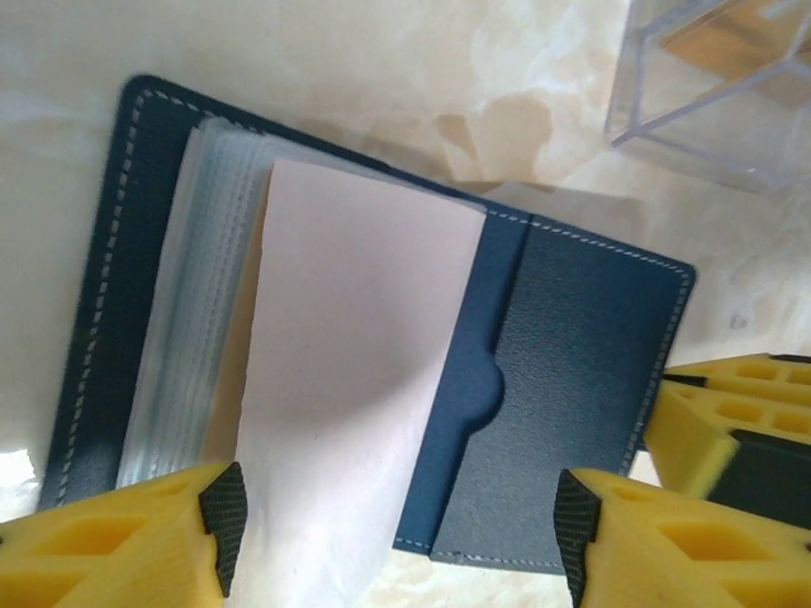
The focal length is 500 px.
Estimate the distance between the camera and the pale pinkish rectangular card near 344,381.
10.5 centimetres
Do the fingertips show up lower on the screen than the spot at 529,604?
no
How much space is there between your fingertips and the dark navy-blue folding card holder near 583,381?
7.6 centimetres
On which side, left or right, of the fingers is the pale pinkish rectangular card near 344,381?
left
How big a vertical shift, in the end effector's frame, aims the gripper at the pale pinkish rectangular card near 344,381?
up by 1.2 centimetres
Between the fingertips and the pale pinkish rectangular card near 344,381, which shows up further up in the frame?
the pale pinkish rectangular card near 344,381
